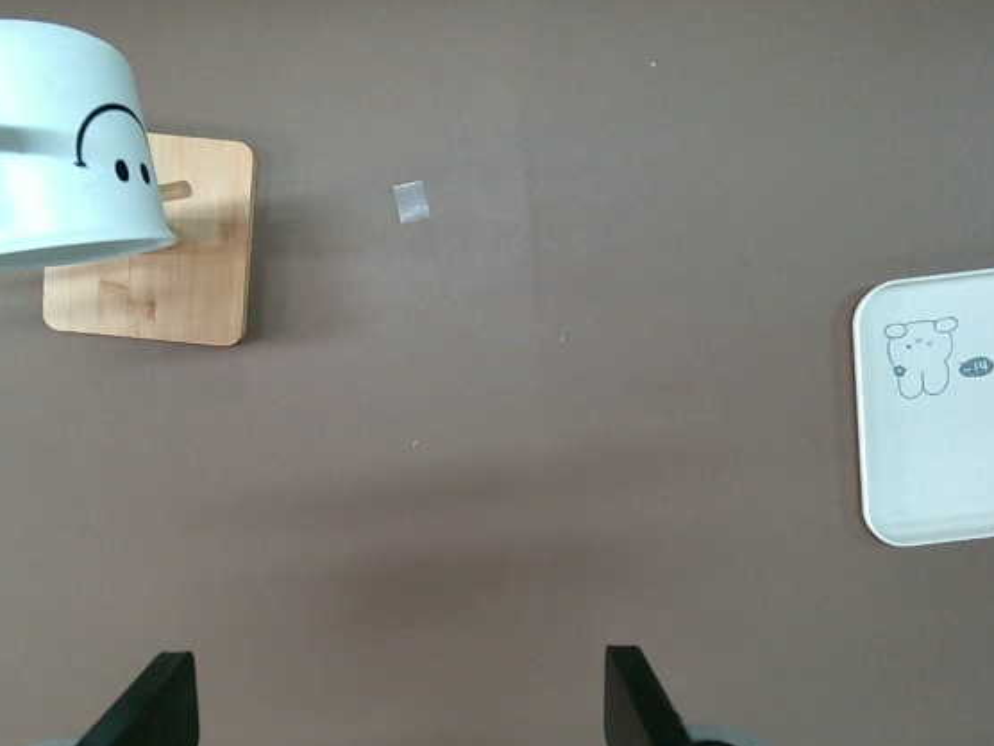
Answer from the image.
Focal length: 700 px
Operator: Would cropping away the left half of this picture keep the cup located at [40, 167] in view?
Robot: no
Operator: If the cup located at [40, 167] were dragged vertically to the bottom of the photo, would the bottom-right quarter contain it?
Robot: no
